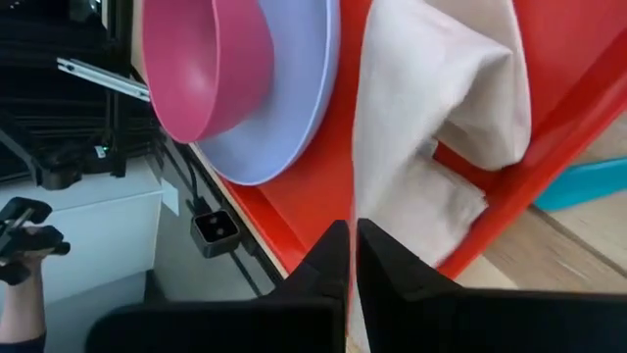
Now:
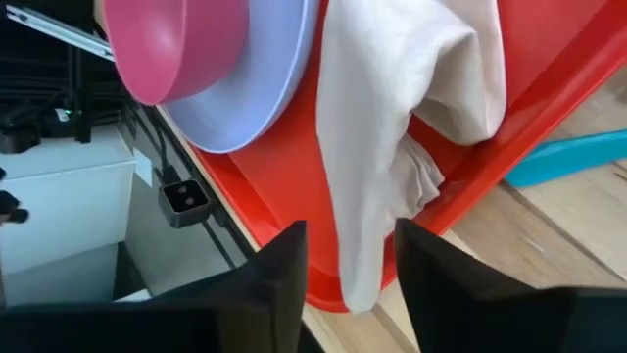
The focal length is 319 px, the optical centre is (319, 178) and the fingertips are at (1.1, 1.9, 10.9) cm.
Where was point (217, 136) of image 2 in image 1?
[246, 169]
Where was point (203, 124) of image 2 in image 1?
[233, 157]
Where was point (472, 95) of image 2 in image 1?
[503, 116]
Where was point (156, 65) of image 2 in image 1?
[191, 107]
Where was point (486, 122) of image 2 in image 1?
[514, 145]
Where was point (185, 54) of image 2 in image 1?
[220, 97]
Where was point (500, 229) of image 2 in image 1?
[533, 254]
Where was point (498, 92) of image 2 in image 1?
[522, 118]
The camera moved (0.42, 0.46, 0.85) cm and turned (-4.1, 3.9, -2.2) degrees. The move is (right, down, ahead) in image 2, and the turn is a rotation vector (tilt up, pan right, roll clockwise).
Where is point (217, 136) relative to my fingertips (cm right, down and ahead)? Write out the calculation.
Same point in image 1: (246, 169)
Lens distortion: small
Corrected for the turn = (246, 169) rotated by (4.1, -3.9, 2.2) degrees = (223, 142)
Shift in x = 223 - 217 = 6 px, too small to triangulate
Depth by eye: about 31.0 cm
Right of the camera: about -10.1 cm
Down from the camera: about -4.1 cm
Offset = (right, down, depth) - fingertips = (-10.1, -4.1, 31.0) - (1.1, 1.9, 10.9) = (-11.2, -6.0, 20.1) cm
Would the fingertips close on that exact spot? no
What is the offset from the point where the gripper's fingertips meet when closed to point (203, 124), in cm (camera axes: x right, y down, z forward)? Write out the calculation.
Same point in image 1: (233, 157)
Lens distortion: small
Corrected for the turn = (233, 157) rotated by (4.1, -3.9, 2.2) degrees = (210, 129)
Shift in x = 210 - 203 = 7 px, too small to triangulate
Depth by eye: about 32.7 cm
Right of the camera = (x - centre x) * depth / focal length = (203 - 319) * 32.7 / 319 = -11.9 cm
Down from the camera = (y - centre y) * depth / focal length = (124 - 178) * 32.7 / 319 = -5.5 cm
Offset = (right, down, depth) - fingertips = (-11.9, -5.5, 32.7) - (1.1, 1.9, 10.9) = (-13.0, -7.4, 21.8) cm
Would the fingertips close on that exact spot? no
